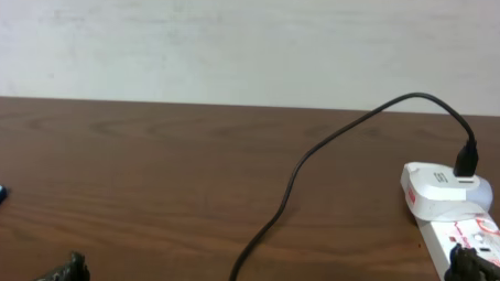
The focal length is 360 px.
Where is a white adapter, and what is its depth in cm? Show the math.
Position in the image: (449, 201)
Edge pixels: (426, 245), (489, 215)
Size in pixels = sqrt((489 - 426)^2 + (245 - 215)^2) = 70 px
Physical size ≈ 6.6 cm
Distance from the camera = focal length * physical size / size in pixels = 360 * 6.6 / 70 = 33.9 cm
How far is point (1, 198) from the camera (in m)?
0.406
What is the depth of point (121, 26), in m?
0.578
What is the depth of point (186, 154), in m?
0.491
